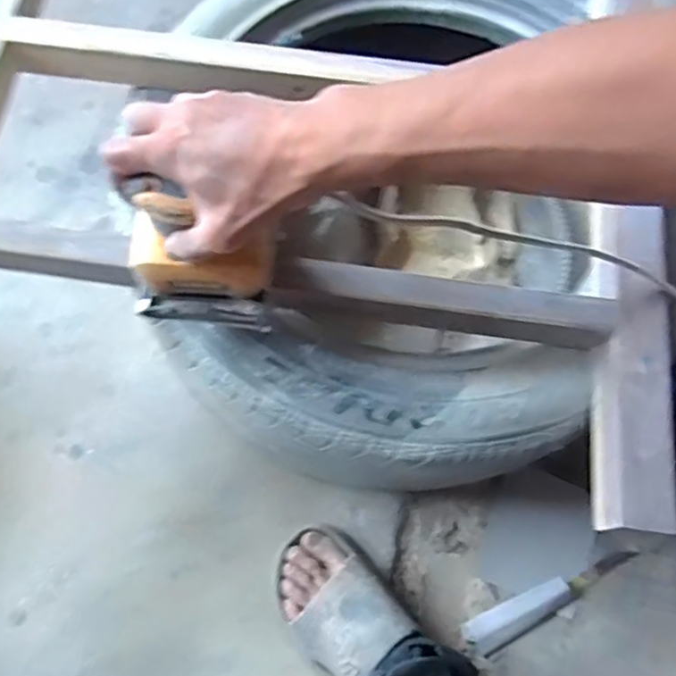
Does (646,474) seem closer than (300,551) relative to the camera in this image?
Yes

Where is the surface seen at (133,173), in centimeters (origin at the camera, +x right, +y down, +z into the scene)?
(-13.0, -10.3, 38.4)

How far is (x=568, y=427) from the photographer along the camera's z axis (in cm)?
53.2

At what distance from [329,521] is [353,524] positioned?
26 mm

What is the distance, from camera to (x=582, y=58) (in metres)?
0.27

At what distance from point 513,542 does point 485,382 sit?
0.26 metres

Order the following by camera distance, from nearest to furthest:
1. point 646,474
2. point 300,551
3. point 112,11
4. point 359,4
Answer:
point 646,474 < point 300,551 < point 359,4 < point 112,11

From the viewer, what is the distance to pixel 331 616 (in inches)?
22.95

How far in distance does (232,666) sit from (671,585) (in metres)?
0.48

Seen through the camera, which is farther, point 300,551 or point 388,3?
point 388,3

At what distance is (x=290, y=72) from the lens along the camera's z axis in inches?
23.28

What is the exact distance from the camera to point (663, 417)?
48.8cm

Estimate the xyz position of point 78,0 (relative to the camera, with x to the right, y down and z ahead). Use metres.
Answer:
(-0.414, -0.532, 0.973)

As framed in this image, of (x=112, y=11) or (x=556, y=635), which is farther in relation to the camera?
(x=112, y=11)

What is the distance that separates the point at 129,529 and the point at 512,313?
1.521 feet

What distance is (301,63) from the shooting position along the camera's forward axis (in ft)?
1.95

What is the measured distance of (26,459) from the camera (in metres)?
0.67

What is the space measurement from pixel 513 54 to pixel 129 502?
1.913 feet

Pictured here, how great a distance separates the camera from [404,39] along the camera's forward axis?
0.73 metres

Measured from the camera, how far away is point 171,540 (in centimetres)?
65.9

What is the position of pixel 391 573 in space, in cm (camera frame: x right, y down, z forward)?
(5.7, 26.0, 66.5)

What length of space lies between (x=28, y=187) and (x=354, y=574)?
0.65 meters

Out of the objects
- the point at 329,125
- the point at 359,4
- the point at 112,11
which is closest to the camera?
the point at 329,125
